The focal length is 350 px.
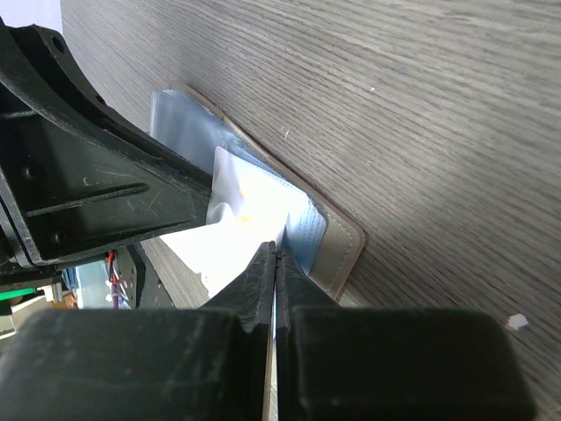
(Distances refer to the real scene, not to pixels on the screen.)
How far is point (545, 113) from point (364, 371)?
3.05 inches

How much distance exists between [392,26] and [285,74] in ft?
0.162

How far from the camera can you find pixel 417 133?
0.328 ft

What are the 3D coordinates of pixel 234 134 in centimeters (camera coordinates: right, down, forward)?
(-2.3, -3.8, 17.3)

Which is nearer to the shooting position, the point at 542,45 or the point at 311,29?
the point at 542,45

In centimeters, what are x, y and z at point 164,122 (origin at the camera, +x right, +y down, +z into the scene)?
(-6.8, -5.2, 20.4)

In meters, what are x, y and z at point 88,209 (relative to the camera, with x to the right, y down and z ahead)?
(-0.086, 0.000, 0.155)

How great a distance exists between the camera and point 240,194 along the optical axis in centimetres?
16.0

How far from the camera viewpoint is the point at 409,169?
0.341 feet

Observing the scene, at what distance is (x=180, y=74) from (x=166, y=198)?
0.095m

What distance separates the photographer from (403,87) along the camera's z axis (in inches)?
3.98

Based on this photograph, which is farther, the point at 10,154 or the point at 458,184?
the point at 10,154

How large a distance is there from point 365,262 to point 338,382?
0.318 ft

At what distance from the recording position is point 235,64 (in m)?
0.165

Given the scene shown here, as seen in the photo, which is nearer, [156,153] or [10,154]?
[10,154]

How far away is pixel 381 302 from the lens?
0.396 feet

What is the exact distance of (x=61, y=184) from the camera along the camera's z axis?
0.149 m

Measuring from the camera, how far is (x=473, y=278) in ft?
0.309

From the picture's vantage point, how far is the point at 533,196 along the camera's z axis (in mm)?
80

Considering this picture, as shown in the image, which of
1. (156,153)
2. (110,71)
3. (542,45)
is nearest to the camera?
(542,45)

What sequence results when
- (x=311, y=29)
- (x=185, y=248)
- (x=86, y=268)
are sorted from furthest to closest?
(x=86, y=268), (x=185, y=248), (x=311, y=29)

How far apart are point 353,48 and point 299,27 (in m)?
0.029
